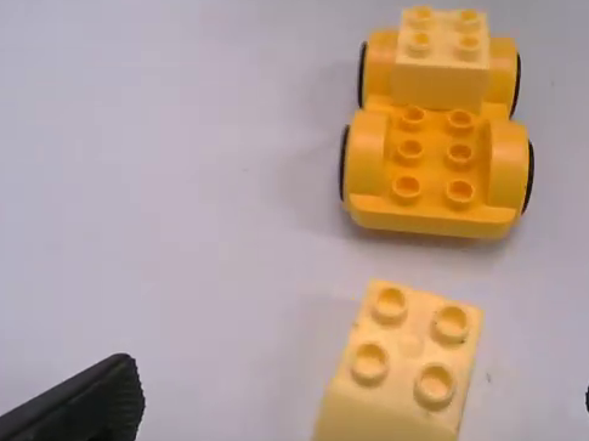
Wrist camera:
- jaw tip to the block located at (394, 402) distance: 2 cm
